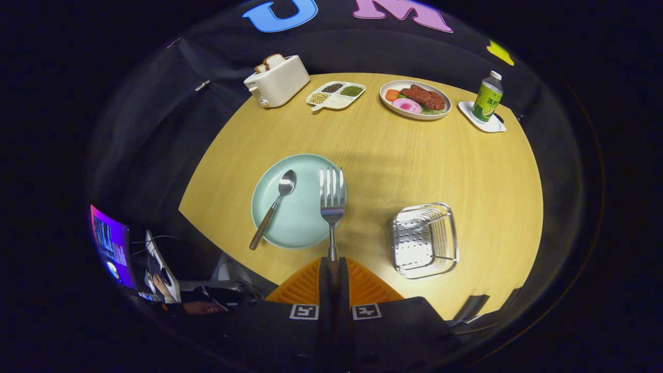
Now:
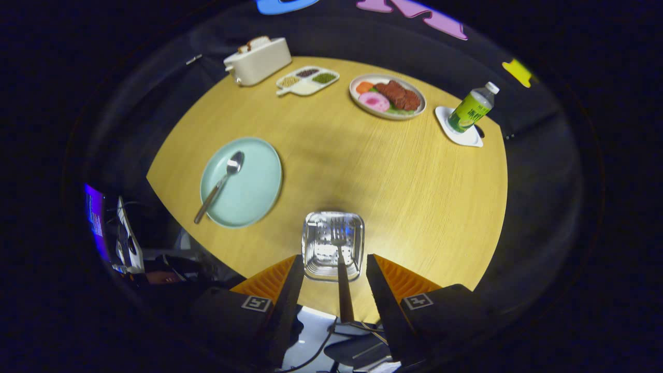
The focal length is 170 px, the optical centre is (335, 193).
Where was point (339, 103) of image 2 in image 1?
[376, 112]
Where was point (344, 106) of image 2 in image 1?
[381, 115]
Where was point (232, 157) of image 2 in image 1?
[283, 177]
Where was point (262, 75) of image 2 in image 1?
[288, 95]
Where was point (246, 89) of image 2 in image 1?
[274, 110]
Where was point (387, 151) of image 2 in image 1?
[435, 149]
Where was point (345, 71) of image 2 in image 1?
[367, 82]
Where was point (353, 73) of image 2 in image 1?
[375, 83]
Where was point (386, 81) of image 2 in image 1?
[408, 86]
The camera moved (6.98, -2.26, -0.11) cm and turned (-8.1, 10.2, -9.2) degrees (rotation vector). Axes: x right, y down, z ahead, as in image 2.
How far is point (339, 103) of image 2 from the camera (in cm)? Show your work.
Match in image 1: (376, 112)
Lens distortion: too large to triangulate
Depth by eye ≈ 37.0 cm
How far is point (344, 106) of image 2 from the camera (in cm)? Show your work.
Match in image 1: (381, 115)
Lens distortion: too large to triangulate
Depth by eye ≈ 36.6 cm
